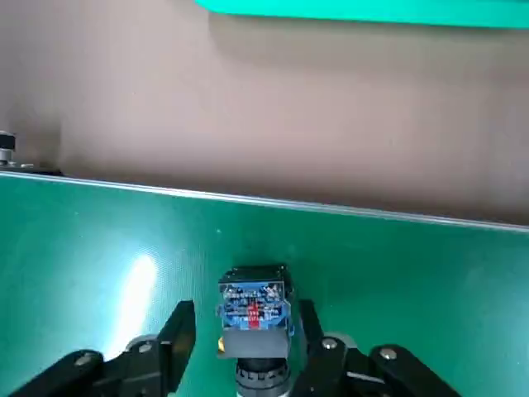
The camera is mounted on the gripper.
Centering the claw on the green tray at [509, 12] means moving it 15.0 centimeters right and 15.9 centimeters up.
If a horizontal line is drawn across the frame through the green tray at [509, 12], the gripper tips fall below it.
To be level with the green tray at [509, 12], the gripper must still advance 5.0 centimeters.
